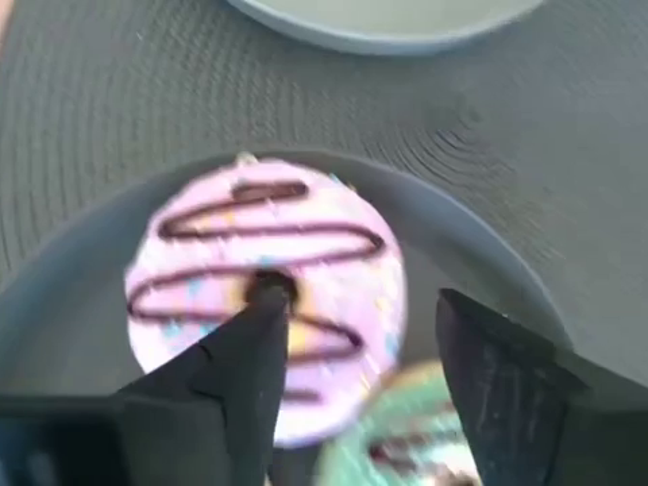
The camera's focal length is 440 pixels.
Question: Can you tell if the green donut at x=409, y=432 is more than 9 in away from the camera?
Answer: no

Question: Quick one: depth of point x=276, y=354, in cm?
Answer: approximately 8.9 cm

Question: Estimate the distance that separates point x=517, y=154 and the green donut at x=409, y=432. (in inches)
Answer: approximately 4.5 in

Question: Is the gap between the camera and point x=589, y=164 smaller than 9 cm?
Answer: no

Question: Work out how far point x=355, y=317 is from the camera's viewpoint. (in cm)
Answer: approximately 11.8 cm

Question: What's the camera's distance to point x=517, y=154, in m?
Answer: approximately 0.170 m

